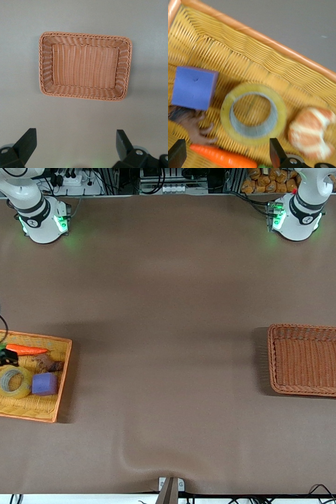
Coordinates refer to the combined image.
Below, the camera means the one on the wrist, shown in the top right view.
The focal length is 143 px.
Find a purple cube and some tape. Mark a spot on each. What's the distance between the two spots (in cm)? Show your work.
Purple cube: at (194, 88), depth ≈ 22.4 cm
Tape: at (228, 110), depth ≈ 24.0 cm
Offset across the image ≈ 6.4 cm
Depth offset = 24.0 - 22.4 = 1.6 cm
Distance = √(offset across the image² + depth offset²) = √(6.4² + 1.6²) = 6.6 cm
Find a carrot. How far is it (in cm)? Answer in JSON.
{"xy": [226, 160], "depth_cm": 27.9}
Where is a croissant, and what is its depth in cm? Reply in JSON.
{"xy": [310, 132], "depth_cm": 24.4}
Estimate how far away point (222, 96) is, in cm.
28.6
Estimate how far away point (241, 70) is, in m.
0.277
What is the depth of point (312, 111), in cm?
25.3
